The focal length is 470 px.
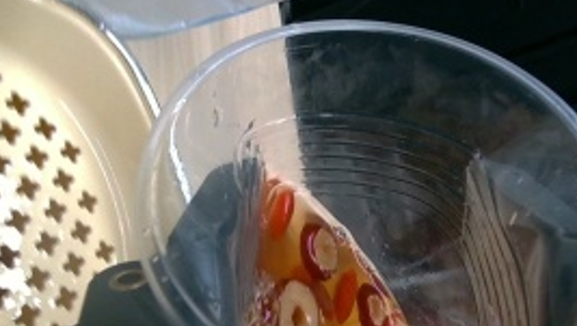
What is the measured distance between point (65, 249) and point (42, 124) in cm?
4.3

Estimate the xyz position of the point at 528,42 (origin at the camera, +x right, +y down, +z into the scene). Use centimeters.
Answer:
(78.0, -39.4, 147.0)

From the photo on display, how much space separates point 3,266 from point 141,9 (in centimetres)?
10.5

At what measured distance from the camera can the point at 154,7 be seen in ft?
0.619

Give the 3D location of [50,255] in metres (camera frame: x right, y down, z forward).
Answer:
(-0.075, 0.030, 0.154)

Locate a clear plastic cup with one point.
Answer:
(405, 121)

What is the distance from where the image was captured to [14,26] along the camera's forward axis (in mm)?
151

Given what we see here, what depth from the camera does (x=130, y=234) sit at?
0.588 feet

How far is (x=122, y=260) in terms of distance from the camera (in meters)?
0.175

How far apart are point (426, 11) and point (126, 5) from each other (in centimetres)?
147.6

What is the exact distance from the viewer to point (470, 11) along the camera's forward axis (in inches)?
57.61

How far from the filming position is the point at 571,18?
4.577 ft

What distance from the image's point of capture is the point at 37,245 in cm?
15.2

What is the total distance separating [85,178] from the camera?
17.2 centimetres
